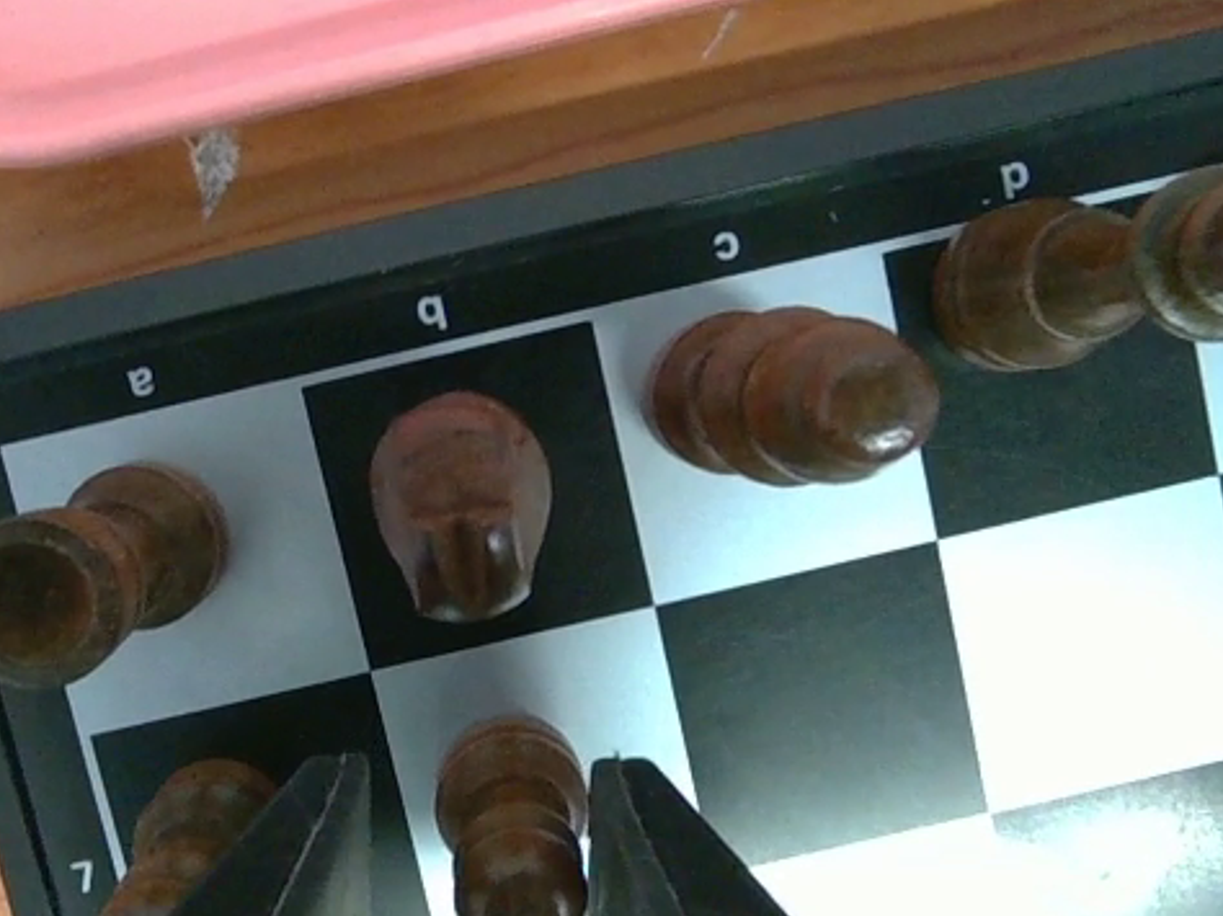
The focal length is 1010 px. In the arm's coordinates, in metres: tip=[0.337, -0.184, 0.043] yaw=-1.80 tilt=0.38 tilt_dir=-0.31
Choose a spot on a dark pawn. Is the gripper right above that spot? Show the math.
Dark pawn: at (517, 852)
Going straight down, the gripper lands at: (482, 820)
Error right in the picture ≈ 0.003 m
Error up in the picture ≈ 0.001 m
Picture right, in the arm's axes = (cos(yaw), sin(yaw)) = (cos(-1.80), sin(-1.80)) = (-0.227, -0.974)
Picture up, in the arm's axes = (-sin(yaw), cos(yaw)) = (0.974, -0.227)
Move = error right * picture right + error up * picture up = 0.003 * (-0.227, -0.974) + 0.001 * (0.974, -0.227) = (0.000, -0.003) m
Goal = tip + move = (0.337, -0.184) + (0.000, -0.003) = (0.337, -0.187) m
Distance to move = sqrt(0.000^2 + (-0.003)^2) = 0.003 m
Lined up (within 0.02 m)? 0.003 < 0.02, so yes
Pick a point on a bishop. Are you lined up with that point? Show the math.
Bishop: at (788, 388)
Going straight down, the gripper lands at: (482, 820)
Error right in the picture ≈ 0.021 m
Error up in the picture ≈ 0.040 m
Picture right, in the arm's axes = (cos(yaw), sin(yaw)) = (cos(-1.80), sin(-1.80)) = (-0.227, -0.974)
Picture up, in the arm's axes = (-sin(yaw), cos(yaw)) = (0.974, -0.227)
Move = error right * picture right + error up * picture up = 0.021 * (-0.227, -0.974) + 0.040 * (0.974, -0.227) = (0.034, -0.030) m
Goal = tip + move = (0.337, -0.184) + (0.034, -0.030) = (0.371, -0.214) m
Distance to move = sqrt(0.034^2 + (-0.030)^2) = 0.045 m
Lined up (within 0.02 m)? 0.045 >= 0.02, so no
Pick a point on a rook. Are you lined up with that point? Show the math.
Rook: at (73, 581)
Going straight down, the gripper lands at: (482, 820)
Error right in the picture ≈ -0.032 m
Error up in the picture ≈ 0.025 m
Picture right, in the arm's axes = (cos(yaw), sin(yaw)) = (cos(-1.80), sin(-1.80)) = (-0.227, -0.974)
Picture up, in the arm's axes = (-sin(yaw), cos(yaw)) = (0.974, -0.227)
Move = error right * picture right + error up * picture up = -0.032 * (-0.227, -0.974) + 0.025 * (0.974, -0.227) = (0.032, 0.025) m
Goal = tip + move = (0.337, -0.184) + (0.032, 0.025) = (0.369, -0.159) m
Distance to move = sqrt(0.032^2 + 0.025^2) = 0.041 m
Lined up (within 0.02 m)? 0.041 >= 0.02, so no
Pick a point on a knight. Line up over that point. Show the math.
Knight: at (460, 504)
Going straight down, the gripper lands at: (482, 820)
Error right in the picture ≈ -0.002 m
Error up in the picture ≈ 0.032 m
Picture right, in the arm's axes = (cos(yaw), sin(yaw)) = (cos(-1.80), sin(-1.80)) = (-0.227, -0.974)
Picture up, in the arm's axes = (-sin(yaw), cos(yaw)) = (0.974, -0.227)
Move = error right * picture right + error up * picture up = -0.002 * (-0.227, -0.974) + 0.032 * (0.974, -0.227) = (0.032, -0.005) m
Goal = tip + move = (0.337, -0.184) + (0.032, -0.005) = (0.369, -0.189) m
Distance to move = sqrt(0.032^2 + (-0.005)^2) = 0.032 m
Lined up before the move (within 0.02 m)? 0.032 >= 0.02, so no
